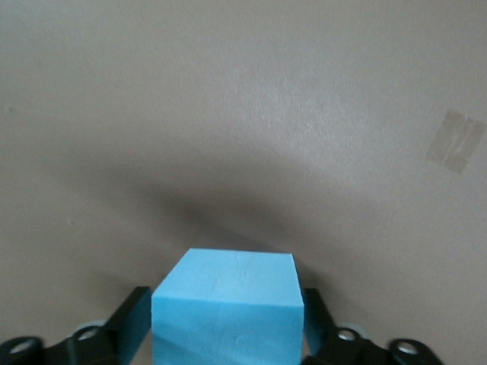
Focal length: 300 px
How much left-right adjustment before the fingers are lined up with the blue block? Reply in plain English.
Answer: The left/right gap between the gripper fingers and the blue block measures 0.4 cm right.
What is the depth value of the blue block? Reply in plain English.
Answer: The distance from the camera to the blue block is 12.1 cm.
